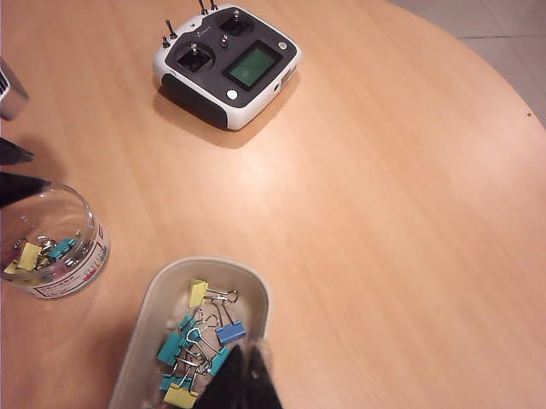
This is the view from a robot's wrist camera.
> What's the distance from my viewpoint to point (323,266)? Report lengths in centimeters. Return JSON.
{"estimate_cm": 43.1}
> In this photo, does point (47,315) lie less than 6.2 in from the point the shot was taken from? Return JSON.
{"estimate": false}
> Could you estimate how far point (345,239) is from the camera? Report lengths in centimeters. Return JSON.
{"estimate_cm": 44.9}
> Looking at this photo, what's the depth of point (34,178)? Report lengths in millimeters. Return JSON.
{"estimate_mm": 351}
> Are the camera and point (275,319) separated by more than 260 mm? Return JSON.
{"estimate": true}
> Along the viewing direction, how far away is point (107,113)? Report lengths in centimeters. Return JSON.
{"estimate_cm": 51.5}
